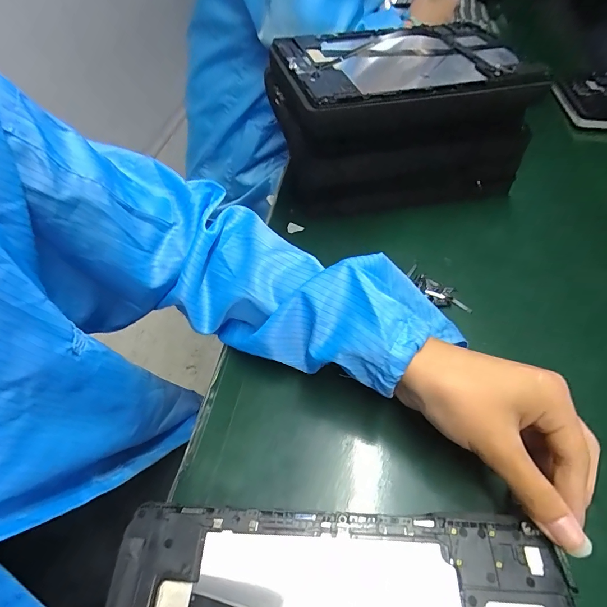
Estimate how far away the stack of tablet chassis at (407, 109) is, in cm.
42.2
